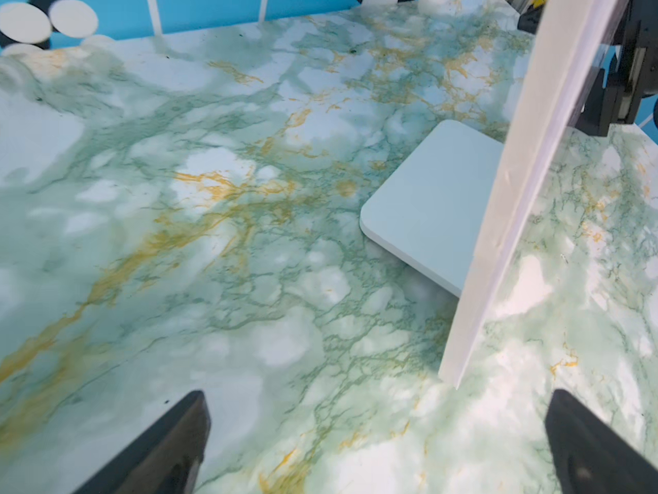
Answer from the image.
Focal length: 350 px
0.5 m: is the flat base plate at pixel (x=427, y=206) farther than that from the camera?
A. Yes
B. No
B. No
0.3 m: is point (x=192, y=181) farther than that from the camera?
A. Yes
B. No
B. No
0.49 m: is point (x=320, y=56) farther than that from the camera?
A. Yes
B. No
B. No
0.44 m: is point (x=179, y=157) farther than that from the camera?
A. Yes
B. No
B. No
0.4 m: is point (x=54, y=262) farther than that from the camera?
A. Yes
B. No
B. No
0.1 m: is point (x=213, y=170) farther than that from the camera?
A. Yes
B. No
A. Yes
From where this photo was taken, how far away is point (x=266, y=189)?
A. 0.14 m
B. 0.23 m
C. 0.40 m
B. 0.23 m
